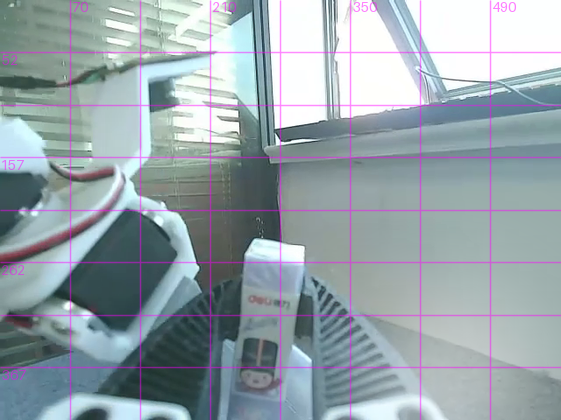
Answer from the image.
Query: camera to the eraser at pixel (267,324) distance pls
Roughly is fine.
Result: Roughly 12 cm.
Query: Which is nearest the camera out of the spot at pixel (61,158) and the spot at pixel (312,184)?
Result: The spot at pixel (61,158).
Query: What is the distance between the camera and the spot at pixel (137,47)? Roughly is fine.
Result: Roughly 65 cm.
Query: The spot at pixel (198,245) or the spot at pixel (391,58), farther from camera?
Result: The spot at pixel (391,58).
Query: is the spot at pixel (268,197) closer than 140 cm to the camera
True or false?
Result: True.
